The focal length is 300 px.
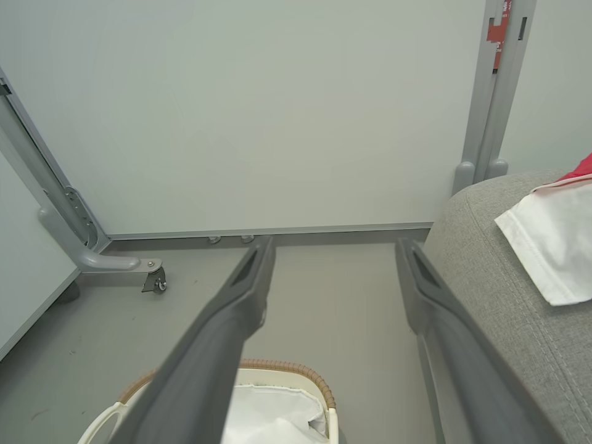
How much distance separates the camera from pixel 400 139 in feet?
2.10

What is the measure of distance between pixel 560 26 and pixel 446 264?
19.47 inches

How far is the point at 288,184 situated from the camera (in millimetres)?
748

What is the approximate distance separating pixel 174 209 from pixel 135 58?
355 mm

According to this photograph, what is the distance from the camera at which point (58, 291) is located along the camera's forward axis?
76.3 centimetres

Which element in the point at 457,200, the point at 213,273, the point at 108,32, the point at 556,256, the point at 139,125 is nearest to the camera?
the point at 556,256

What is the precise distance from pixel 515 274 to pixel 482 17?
0.49m

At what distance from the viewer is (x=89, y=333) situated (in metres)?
0.75

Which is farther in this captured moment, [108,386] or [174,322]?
[174,322]

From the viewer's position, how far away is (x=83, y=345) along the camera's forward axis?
28.41 inches

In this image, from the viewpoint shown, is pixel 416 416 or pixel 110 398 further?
pixel 110 398

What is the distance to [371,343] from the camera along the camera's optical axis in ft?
1.94

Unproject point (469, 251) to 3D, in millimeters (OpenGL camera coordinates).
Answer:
(196, -32, -320)

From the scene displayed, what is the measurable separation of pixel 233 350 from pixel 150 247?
1045 mm

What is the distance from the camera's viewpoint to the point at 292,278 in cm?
78.7

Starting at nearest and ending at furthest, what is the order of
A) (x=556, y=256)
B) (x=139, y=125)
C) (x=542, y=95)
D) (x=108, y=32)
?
1. (x=556, y=256)
2. (x=542, y=95)
3. (x=108, y=32)
4. (x=139, y=125)

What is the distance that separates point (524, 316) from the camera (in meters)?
0.23

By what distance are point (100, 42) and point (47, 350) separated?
0.70m

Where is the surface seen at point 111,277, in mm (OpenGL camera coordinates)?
(-540, -163, -917)

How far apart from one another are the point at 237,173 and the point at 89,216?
480 mm

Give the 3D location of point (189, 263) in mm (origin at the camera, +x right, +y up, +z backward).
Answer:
(-310, -124, -911)

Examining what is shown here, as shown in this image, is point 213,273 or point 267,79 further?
point 213,273

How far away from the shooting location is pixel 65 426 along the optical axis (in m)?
0.56
